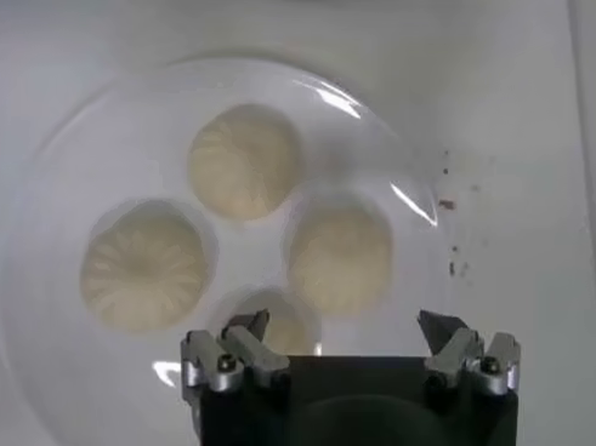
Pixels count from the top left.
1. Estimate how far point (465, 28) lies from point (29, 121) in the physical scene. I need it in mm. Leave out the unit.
363
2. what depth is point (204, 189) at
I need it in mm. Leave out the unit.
302
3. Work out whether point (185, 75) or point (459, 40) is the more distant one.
point (459, 40)
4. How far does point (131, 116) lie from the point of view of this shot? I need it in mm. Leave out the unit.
284
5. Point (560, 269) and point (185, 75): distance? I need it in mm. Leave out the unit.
349
